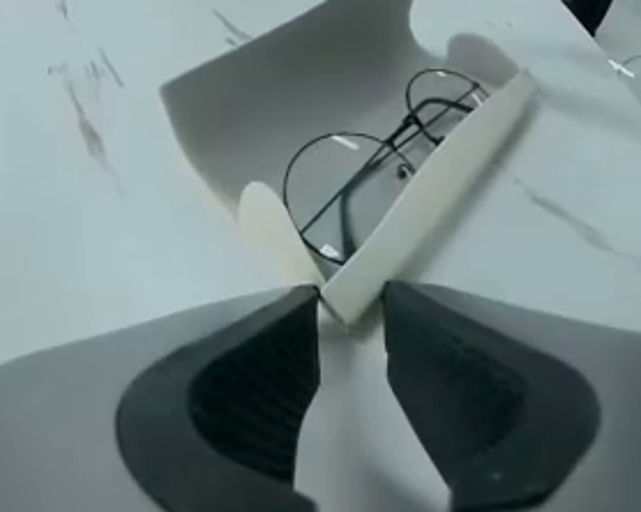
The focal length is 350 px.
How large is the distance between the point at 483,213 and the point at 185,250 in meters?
0.123

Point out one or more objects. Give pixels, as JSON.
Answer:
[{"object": "glasses case", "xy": [289, 86]}]

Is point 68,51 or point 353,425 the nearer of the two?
point 353,425

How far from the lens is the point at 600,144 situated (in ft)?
0.493

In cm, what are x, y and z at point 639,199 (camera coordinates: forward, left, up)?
(13.4, -15.7, 1.4)

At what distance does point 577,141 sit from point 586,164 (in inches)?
0.64

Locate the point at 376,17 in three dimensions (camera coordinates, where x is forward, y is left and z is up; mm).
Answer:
(148, -29, 122)

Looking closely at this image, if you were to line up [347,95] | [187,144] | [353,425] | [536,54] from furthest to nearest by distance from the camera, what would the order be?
[536,54] > [347,95] > [187,144] > [353,425]

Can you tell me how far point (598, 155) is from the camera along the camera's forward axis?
0.147 metres

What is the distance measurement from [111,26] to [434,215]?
292mm

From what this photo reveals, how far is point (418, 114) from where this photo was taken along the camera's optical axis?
0.157m

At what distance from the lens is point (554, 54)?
187 millimetres

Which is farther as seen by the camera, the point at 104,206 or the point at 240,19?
the point at 240,19

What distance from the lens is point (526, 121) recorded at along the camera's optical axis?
16.1 cm

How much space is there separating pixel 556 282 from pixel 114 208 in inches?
7.43

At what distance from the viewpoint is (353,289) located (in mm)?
126

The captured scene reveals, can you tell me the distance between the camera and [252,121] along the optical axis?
0.145 m

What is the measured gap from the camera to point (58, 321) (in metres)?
0.127
